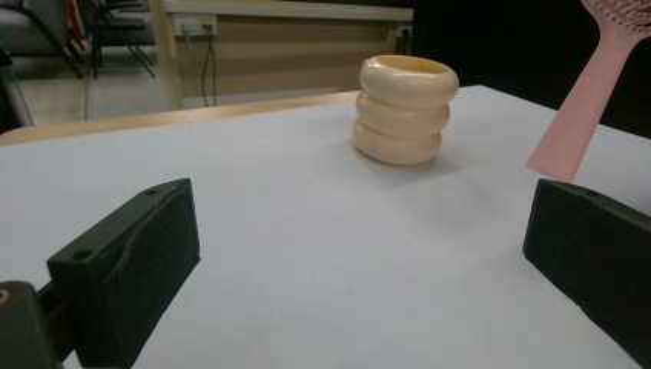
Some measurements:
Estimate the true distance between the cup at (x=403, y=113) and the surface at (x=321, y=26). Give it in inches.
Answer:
57.2
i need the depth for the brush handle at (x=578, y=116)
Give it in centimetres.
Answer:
21.9
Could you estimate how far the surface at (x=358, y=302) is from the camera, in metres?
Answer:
0.210
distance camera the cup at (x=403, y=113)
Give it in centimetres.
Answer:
33.3
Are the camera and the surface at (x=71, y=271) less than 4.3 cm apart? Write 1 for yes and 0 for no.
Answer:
0
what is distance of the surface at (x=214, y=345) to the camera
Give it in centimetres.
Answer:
17.8
